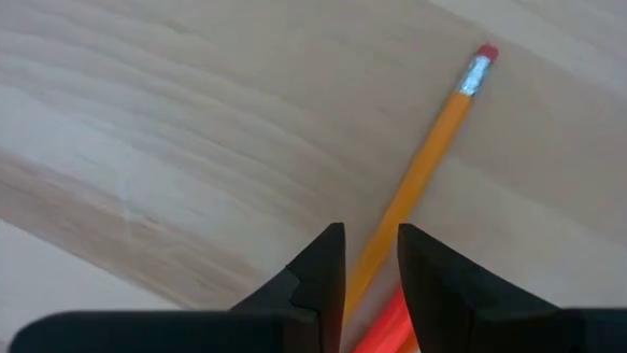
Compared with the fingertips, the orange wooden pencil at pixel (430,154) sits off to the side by 2.1 cm to the right.
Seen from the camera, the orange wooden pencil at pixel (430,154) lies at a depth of 12.3 cm.
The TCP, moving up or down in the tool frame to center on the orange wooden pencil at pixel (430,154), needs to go 2.2 cm up.
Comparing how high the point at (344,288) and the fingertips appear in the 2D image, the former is lower.
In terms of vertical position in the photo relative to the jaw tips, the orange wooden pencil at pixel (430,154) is further up.
